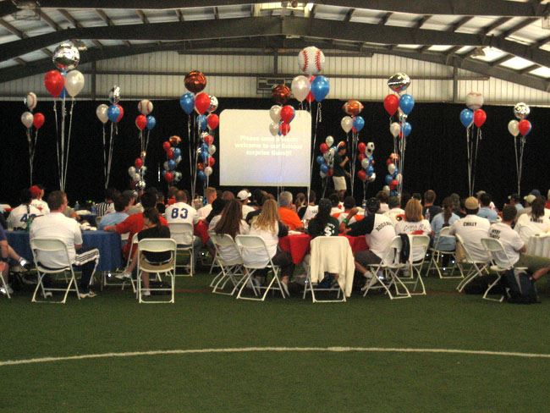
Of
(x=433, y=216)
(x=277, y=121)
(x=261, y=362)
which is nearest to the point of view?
(x=261, y=362)

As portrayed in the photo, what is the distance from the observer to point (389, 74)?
27.7m

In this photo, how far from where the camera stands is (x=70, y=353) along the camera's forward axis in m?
6.20

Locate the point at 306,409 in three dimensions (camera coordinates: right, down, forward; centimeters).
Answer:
(17, 109, 472)

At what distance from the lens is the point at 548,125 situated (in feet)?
95.3

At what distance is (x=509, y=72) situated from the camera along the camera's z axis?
27125 millimetres

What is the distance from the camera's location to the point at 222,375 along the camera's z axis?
5.54m

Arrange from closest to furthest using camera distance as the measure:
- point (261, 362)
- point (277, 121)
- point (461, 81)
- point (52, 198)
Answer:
point (261, 362)
point (52, 198)
point (277, 121)
point (461, 81)

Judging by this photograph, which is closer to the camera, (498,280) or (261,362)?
(261,362)

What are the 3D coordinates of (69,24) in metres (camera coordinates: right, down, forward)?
(-5.24, -4.64, 22.47)

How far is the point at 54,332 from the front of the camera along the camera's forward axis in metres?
7.07

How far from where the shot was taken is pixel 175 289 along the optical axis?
1014 cm

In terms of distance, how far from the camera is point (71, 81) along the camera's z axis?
1488 centimetres

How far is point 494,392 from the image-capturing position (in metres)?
5.17

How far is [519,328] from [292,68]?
2094 cm

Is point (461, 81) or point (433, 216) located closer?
point (433, 216)

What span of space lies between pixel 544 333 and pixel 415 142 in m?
22.3

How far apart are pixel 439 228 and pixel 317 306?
4.12 metres

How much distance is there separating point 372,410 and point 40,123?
1793cm

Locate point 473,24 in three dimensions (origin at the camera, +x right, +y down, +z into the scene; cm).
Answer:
(501, -458, 2219)

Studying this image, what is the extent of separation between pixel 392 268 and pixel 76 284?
11.6 feet

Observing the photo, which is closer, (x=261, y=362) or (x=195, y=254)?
(x=261, y=362)

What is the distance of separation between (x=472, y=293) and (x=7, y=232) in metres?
5.20
